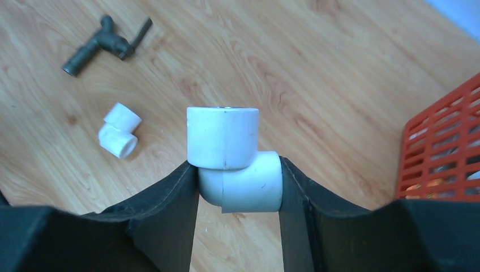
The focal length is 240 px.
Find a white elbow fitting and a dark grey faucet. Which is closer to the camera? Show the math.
White elbow fitting: at (240, 186), depth ≈ 11.6 cm
Dark grey faucet: at (105, 41), depth ≈ 34.4 cm
Compare the depths: 11.6 < 34.4
Answer: white elbow fitting
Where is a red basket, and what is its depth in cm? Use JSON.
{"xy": [438, 175], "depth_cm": 25.5}
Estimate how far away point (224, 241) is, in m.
0.304
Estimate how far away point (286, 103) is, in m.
0.363
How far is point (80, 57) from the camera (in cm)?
34.3
